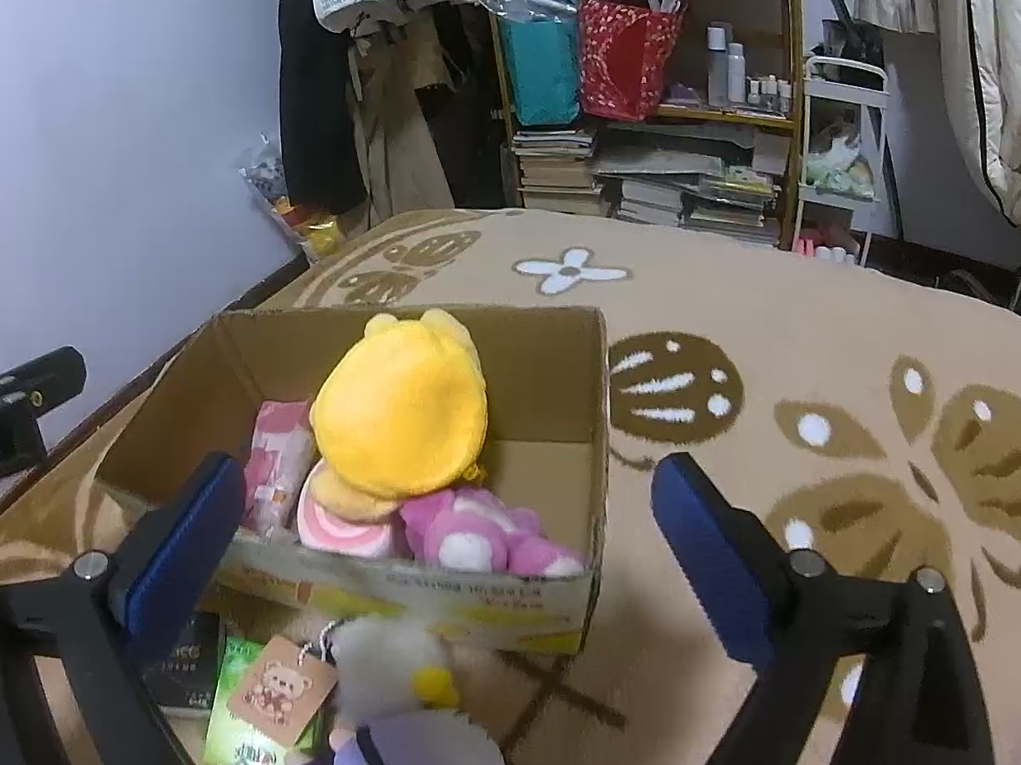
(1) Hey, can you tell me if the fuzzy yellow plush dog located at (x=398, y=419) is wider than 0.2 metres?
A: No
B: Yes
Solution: A: No
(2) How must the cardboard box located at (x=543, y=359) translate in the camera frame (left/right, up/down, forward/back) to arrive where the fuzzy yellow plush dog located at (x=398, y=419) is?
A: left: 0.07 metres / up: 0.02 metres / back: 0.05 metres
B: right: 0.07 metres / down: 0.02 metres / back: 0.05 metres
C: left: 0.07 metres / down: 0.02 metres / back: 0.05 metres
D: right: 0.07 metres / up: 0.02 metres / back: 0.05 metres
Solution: C: left: 0.07 metres / down: 0.02 metres / back: 0.05 metres
